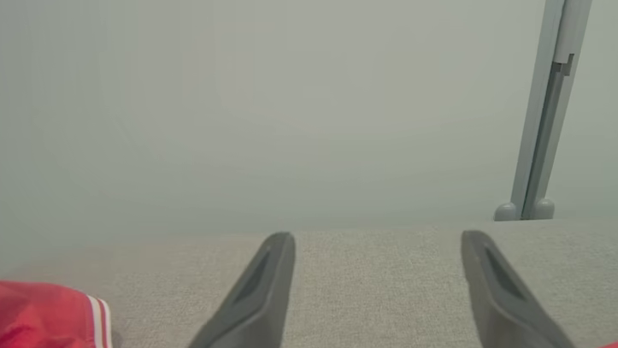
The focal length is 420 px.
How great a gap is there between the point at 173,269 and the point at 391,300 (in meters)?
0.210

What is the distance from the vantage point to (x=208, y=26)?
63.5 cm

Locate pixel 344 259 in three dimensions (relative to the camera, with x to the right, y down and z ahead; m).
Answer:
(0.033, 0.082, 0.397)

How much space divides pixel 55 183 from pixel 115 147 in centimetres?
12.1

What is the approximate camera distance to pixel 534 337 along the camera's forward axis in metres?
0.065

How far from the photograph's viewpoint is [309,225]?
750 millimetres

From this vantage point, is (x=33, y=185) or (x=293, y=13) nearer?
(x=293, y=13)

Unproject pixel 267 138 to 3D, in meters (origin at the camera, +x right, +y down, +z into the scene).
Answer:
(-0.063, -0.055, 0.695)

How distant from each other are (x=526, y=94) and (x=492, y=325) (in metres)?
0.677

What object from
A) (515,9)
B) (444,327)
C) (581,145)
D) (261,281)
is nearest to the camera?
(261,281)

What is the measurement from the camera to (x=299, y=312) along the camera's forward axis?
32.8cm

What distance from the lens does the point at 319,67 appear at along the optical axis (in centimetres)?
65.0

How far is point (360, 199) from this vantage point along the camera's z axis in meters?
0.732

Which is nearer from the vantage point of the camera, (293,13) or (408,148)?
(293,13)

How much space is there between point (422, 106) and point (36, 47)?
0.552 metres

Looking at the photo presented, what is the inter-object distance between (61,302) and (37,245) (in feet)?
1.894

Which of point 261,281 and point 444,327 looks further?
point 444,327

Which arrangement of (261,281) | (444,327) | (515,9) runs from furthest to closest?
(515,9)
(444,327)
(261,281)

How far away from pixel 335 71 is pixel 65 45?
0.371 m

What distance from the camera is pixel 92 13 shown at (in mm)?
631

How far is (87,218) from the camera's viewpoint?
2.484 ft

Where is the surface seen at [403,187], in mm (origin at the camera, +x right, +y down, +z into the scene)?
(164, 24, 722)

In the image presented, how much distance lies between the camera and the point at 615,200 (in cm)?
71.9
